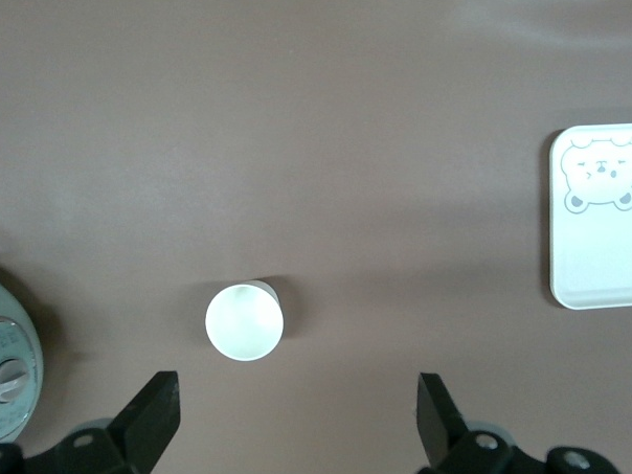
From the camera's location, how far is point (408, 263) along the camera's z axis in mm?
486

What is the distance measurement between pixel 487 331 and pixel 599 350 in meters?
0.15

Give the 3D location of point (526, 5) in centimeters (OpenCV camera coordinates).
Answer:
(24.8, -27.2, 47.1)

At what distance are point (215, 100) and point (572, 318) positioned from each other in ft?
1.67

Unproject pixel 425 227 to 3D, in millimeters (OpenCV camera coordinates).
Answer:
(131, -11, 484)

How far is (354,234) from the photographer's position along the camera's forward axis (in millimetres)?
482

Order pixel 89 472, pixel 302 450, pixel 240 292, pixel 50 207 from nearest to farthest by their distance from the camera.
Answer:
pixel 89 472
pixel 240 292
pixel 50 207
pixel 302 450

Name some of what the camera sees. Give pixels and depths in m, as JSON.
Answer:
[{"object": "cup", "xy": [244, 320], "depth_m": 0.406}]

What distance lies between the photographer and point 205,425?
1.615 ft

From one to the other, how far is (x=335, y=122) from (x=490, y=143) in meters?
0.19

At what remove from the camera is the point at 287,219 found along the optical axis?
18.81 inches

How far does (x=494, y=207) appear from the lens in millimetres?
485

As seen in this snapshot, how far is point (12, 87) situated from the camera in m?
0.46

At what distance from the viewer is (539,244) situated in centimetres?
49.0

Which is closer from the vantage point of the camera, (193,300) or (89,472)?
(89,472)

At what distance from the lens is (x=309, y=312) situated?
487mm

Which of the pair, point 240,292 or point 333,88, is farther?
point 333,88

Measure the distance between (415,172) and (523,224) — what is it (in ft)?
0.49
